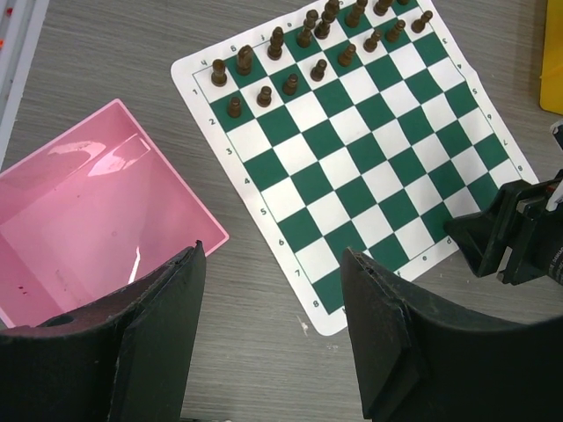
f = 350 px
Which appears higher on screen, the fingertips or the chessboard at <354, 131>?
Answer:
the chessboard at <354, 131>
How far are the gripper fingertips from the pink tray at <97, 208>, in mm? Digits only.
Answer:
258
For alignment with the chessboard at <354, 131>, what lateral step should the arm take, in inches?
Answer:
right: 3.5
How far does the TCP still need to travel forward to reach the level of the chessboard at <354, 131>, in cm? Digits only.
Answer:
24.0
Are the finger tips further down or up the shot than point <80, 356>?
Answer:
up
